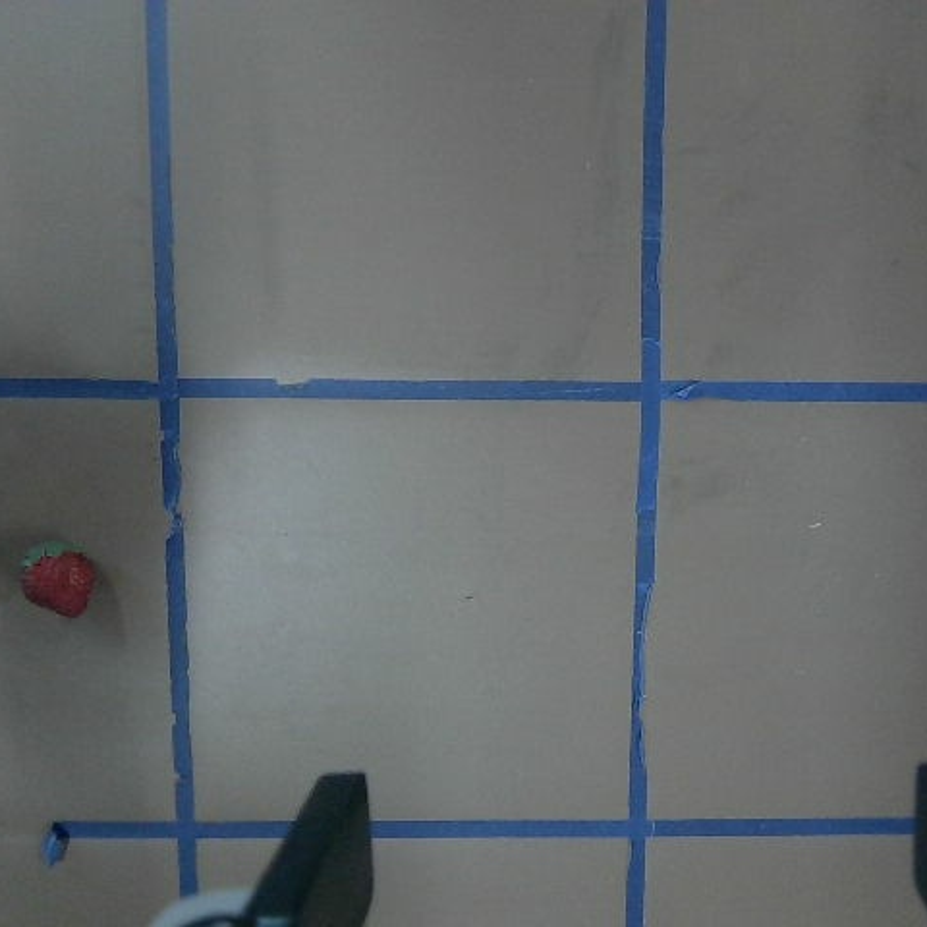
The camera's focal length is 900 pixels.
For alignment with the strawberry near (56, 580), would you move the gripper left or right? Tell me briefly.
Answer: To bring the tool in line with the strawberry near (56, 580), nudge it left.
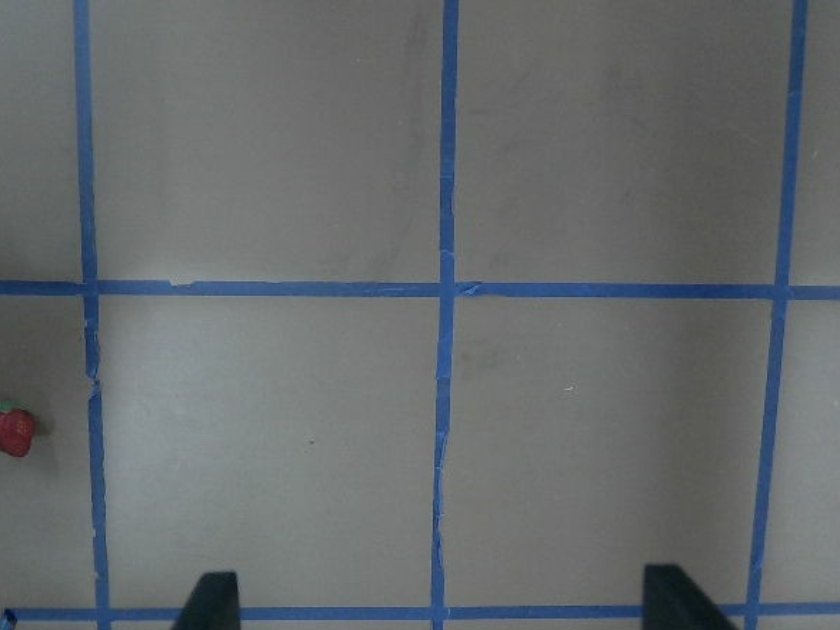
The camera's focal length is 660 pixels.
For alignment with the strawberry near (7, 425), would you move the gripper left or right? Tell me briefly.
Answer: To bring the tool in line with the strawberry near (7, 425), nudge it left.
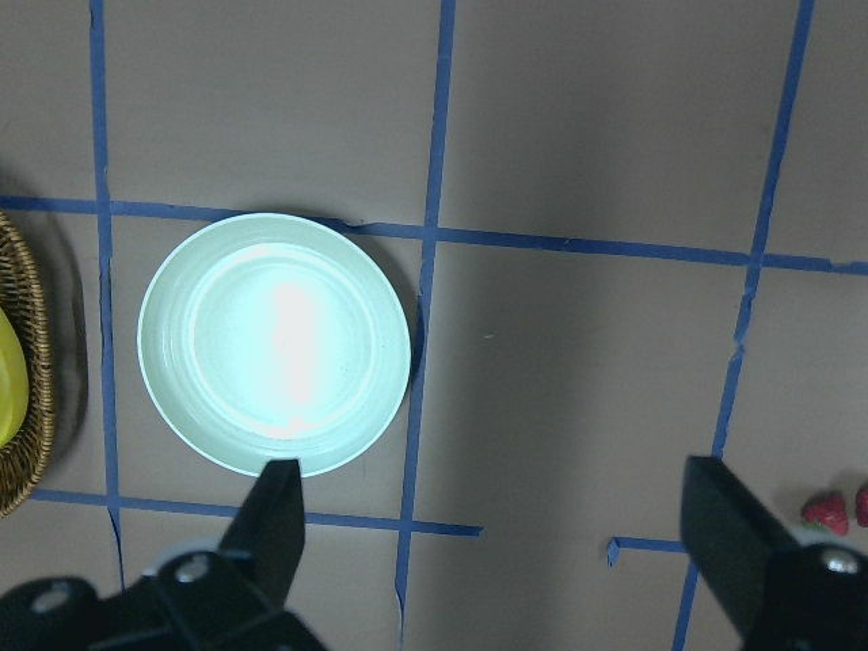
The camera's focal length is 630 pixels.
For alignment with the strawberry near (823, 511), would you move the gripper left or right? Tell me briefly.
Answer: To bring the tool in line with the strawberry near (823, 511), nudge it right.
